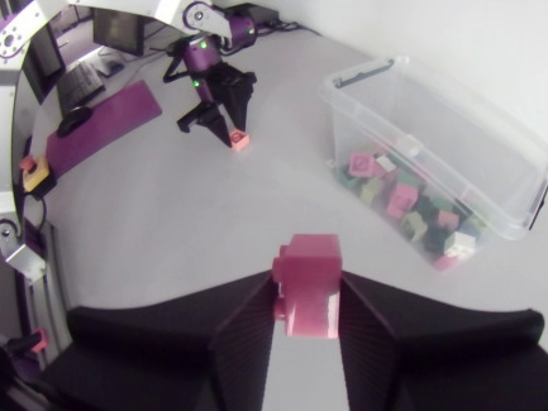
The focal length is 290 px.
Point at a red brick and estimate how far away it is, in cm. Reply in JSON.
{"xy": [310, 291], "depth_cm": 9.4}
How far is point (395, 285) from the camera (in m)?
0.359
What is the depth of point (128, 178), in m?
0.464
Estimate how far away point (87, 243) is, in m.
0.380
